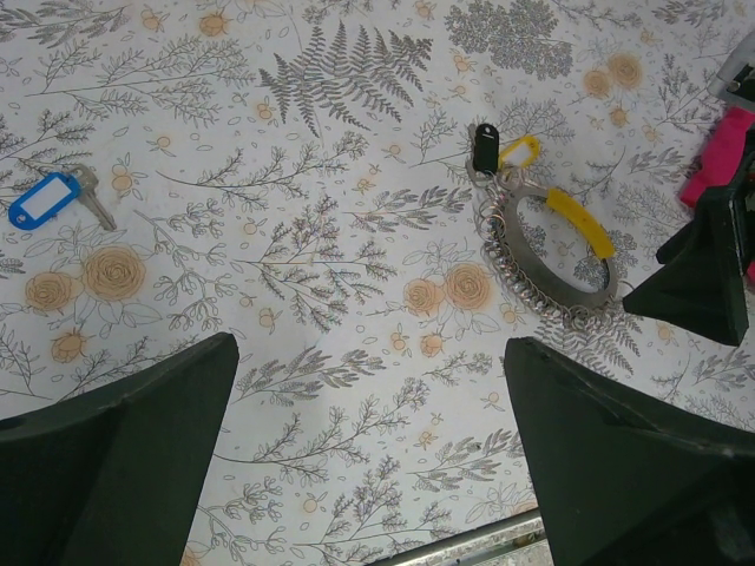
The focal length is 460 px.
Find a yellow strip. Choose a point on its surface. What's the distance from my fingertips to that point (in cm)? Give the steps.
Where the fingertips would meet: at (368, 346), depth: about 14.9 cm
Yellow strip: at (559, 201), depth: about 40.2 cm
Forward = object depth - fingertip depth = 40.2 - 14.9 = 25.3 cm
Right of the fingertips: about 16.2 cm
Down from the fingertips: about -9.6 cm
Straight-line distance = sqrt(forward^2 + right^2 + down^2) = sqrt(25.3^2 + 16.2^2 + (-9.6)^2) = 31.5 cm
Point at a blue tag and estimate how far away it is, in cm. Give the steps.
Pixel: (43, 201)
Edge pixels: (33, 187), (54, 214)
Size in pixels = sqrt((54 - 33)^2 + (214 - 187)^2) = 34 px
True size: about 2.2 cm
Distance = focal length * true size / size in pixels = 460 * 2.2 / 34 = 29.8 cm
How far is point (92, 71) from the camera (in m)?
0.331
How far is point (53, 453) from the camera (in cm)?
6.6
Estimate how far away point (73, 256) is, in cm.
30.8
